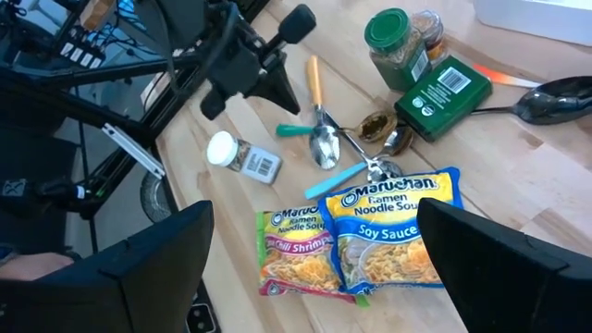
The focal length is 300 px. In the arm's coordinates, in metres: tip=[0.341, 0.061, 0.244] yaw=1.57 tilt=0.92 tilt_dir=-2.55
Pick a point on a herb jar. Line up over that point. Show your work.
Herb jar: at (426, 19)
Where the gripper would land: (457, 255)
Error right in the image: about 0.023 m, after correcting for the viewing angle (in raw pixels, the point is left of the landing spot)
Error up in the image: about 0.243 m
Image right, in the arm's axes = (cos(yaw), sin(yaw)) = (cos(1.57), sin(1.57)) = (0.001, 1.000)
Image up, in the arm's axes = (-sin(yaw), cos(yaw)) = (-1.000, 0.001)
Move = error right * image right + error up * image up = 0.023 * (0.001, 1.000) + 0.243 * (-1.000, 0.001) = (-0.243, 0.023) m
Goal = tip + move = (0.341, 0.061) + (-0.243, 0.023) = (0.098, 0.084) m
Distance to move = sqrt((-0.243)^2 + 0.023^2) = 0.244 m
Lined up before the move (within 0.02 m)? 0.244 >= 0.02, so no
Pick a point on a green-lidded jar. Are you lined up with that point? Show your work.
Green-lidded jar: at (393, 38)
Where the gripper would land: (457, 255)
Error right in the image: about -0.003 m
Error up in the image: about 0.195 m
Image right, in the arm's axes = (cos(yaw), sin(yaw)) = (cos(1.57), sin(1.57)) = (0.001, 1.000)
Image up, in the arm's axes = (-sin(yaw), cos(yaw)) = (-1.000, 0.001)
Move = error right * image right + error up * image up = -0.003 * (0.001, 1.000) + 0.195 * (-1.000, 0.001) = (-0.195, -0.003) m
Goal = tip + move = (0.341, 0.061) + (-0.195, -0.003) = (0.146, 0.058) m
Distance to move = sqrt((-0.195)^2 + (-0.003)^2) = 0.195 m
Lined up (within 0.02 m)? 0.195 >= 0.02, so no
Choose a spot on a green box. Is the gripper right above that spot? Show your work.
Green box: at (450, 92)
Where the gripper would land: (457, 255)
Error right in the image: about 0.028 m, after correcting for the viewing angle (in raw pixels, the point is left of the landing spot)
Error up in the image: about 0.163 m
Image right, in the arm's axes = (cos(yaw), sin(yaw)) = (cos(1.57), sin(1.57)) = (0.001, 1.000)
Image up, in the arm's axes = (-sin(yaw), cos(yaw)) = (-1.000, 0.001)
Move = error right * image right + error up * image up = 0.028 * (0.001, 1.000) + 0.163 * (-1.000, 0.001) = (-0.163, 0.028) m
Goal = tip + move = (0.341, 0.061) + (-0.163, 0.028) = (0.178, 0.089) m
Distance to move = sqrt((-0.163)^2 + 0.028^2) = 0.165 m
Lined up (within 0.02 m)? 0.165 >= 0.02, so no
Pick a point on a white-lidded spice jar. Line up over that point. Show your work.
White-lidded spice jar: at (233, 154)
Where the gripper would land: (457, 255)
Error right in the image: about -0.211 m
Error up in the image: about 0.125 m
Image right, in the arm's axes = (cos(yaw), sin(yaw)) = (cos(1.57), sin(1.57)) = (0.001, 1.000)
Image up, in the arm's axes = (-sin(yaw), cos(yaw)) = (-1.000, 0.001)
Move = error right * image right + error up * image up = -0.211 * (0.001, 1.000) + 0.125 * (-1.000, 0.001) = (-0.125, -0.211) m
Goal = tip + move = (0.341, 0.061) + (-0.125, -0.211) = (0.216, -0.150) m
Distance to move = sqrt((-0.125)^2 + (-0.211)^2) = 0.245 m
Lined up before the move (within 0.02 m)? 0.245 >= 0.02, so no
